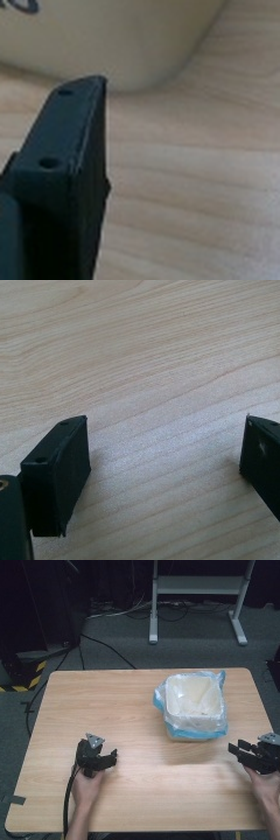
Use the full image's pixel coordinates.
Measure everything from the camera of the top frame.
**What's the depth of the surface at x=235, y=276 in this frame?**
roughly 16 cm

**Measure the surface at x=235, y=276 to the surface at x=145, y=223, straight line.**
roughly 3 cm

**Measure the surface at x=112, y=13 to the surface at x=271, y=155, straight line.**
roughly 7 cm

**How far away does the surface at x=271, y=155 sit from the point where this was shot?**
roughly 18 cm

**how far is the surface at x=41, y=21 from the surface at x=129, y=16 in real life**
roughly 3 cm

